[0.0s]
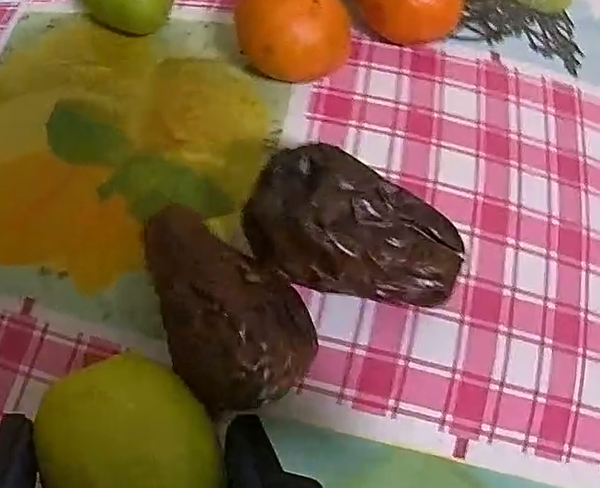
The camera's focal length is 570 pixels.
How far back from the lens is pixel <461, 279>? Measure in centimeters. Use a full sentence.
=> The distance from the camera to pixel <461, 279> is 15.1cm.
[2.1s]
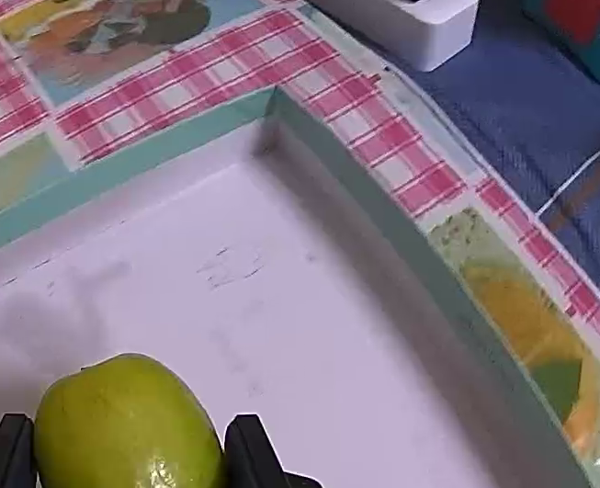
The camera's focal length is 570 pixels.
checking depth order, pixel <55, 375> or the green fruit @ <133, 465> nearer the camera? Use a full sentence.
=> Weighing pixel <55, 375> against the green fruit @ <133, 465> for camera distance, the nearer is the green fruit @ <133, 465>.
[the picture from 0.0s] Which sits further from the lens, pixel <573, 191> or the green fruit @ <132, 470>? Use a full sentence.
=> Of the green fruit @ <132, 470> and pixel <573, 191>, the one with the larger depth is pixel <573, 191>.
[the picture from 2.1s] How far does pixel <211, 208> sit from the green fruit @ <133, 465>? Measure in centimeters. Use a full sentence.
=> The distance separating the green fruit @ <133, 465> and pixel <211, 208> is roughly 12.1cm.
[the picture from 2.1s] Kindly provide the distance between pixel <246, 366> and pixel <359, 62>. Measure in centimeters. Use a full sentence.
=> Going straight from pixel <246, 366> to pixel <359, 62> covers 14.4cm.
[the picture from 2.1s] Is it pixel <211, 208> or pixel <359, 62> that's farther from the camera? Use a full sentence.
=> Between pixel <359, 62> and pixel <211, 208>, the one that lies farther from the camera is pixel <359, 62>.
